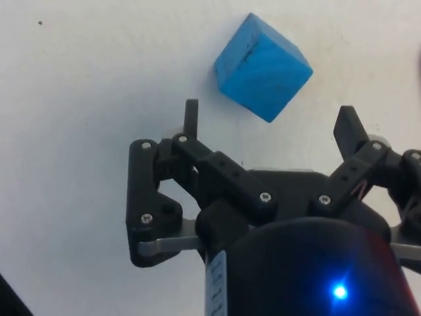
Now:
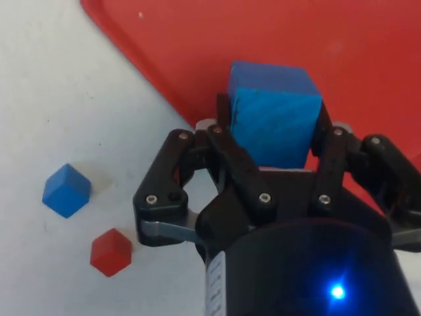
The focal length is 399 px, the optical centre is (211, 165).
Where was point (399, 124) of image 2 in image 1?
out of view
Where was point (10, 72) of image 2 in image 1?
[328, 102]
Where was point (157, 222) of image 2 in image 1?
moved
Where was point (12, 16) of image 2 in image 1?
[359, 60]
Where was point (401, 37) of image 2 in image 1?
out of view
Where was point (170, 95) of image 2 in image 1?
out of view
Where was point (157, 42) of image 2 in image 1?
out of view
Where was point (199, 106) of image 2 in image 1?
out of view
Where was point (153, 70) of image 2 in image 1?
out of view
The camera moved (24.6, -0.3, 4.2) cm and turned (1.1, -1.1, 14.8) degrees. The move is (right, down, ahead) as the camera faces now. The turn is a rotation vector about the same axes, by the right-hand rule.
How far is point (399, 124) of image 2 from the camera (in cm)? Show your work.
Match in image 1: out of view, so can't triangulate
Estimated depth ~ 38.2 cm
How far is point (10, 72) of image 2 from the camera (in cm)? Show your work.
Match in image 1: (328, 102)
Lens distortion: small
Without the rotation = (328, 102) rotated by (-1.1, 1.1, -14.8) degrees = (317, 81)
Disparity in x = 317 - 10 = 307 px
Pixels from centre = 317 - 211 = 106 px
Depth = (focal length * move right - pixels from centre * move ahead) / disparity = (399 * 24.6 - 106 * 4.2) / 307 = (9815.4 - 445.2) / 307 = 9370.2 / 307 = 30.5 cm
